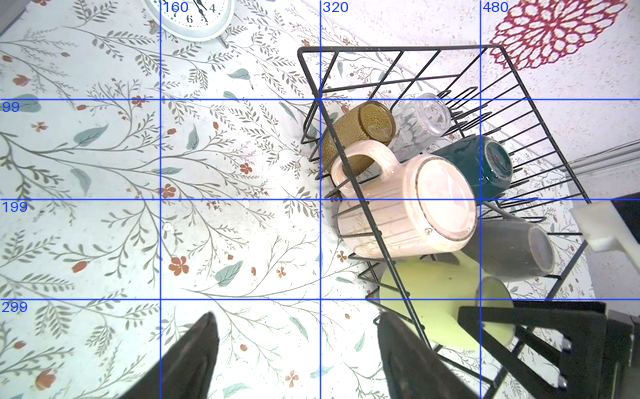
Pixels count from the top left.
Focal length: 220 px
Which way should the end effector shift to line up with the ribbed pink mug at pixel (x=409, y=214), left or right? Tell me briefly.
Right.
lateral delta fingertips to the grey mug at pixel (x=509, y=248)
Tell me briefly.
Looks like 23.6 cm right.
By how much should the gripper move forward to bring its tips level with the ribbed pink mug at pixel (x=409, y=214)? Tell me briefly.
Looks like 10.3 cm.
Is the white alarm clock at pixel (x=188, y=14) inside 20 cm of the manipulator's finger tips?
no
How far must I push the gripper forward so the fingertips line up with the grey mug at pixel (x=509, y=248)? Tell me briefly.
About 14.2 cm, forward only.
